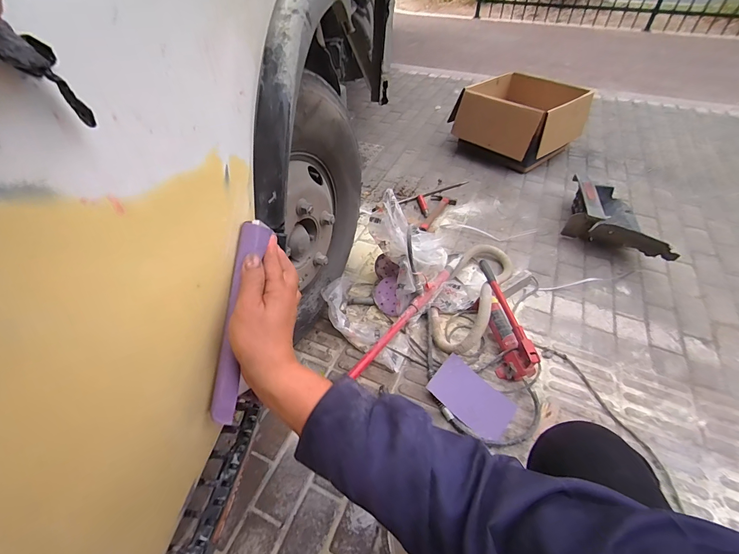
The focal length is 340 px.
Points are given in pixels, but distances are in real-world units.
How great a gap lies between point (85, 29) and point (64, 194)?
0.100 m

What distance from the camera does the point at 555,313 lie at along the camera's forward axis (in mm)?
1193

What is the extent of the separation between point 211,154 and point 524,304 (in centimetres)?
114.9

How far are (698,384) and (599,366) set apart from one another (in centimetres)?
26.9

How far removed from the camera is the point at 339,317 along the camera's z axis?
107.8 cm

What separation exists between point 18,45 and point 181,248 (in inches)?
7.20

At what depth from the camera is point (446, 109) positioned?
2.641 m

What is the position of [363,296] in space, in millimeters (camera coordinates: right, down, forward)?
(-20, 70, 1226)

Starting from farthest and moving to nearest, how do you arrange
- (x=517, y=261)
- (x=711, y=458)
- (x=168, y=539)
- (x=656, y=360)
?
(x=517, y=261) > (x=656, y=360) > (x=711, y=458) > (x=168, y=539)

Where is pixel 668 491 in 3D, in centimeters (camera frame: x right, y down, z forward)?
(71.5, 51.4, 81.8)

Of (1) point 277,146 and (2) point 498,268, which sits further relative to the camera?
(2) point 498,268

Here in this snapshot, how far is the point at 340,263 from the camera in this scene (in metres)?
1.181

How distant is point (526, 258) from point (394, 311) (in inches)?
24.25

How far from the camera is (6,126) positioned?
0.556 ft

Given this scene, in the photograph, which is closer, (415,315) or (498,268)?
(415,315)

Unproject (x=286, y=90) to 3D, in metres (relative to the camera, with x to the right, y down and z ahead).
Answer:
(-0.110, -0.248, 0.456)

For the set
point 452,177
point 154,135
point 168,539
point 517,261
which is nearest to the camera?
point 154,135

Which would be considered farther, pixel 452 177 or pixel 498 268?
pixel 452 177

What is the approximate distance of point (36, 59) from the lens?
160mm

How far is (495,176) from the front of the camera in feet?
6.026

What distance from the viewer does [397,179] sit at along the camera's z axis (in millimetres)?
1835

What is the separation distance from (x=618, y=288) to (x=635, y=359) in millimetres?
296

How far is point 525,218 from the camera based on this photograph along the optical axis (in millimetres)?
1524
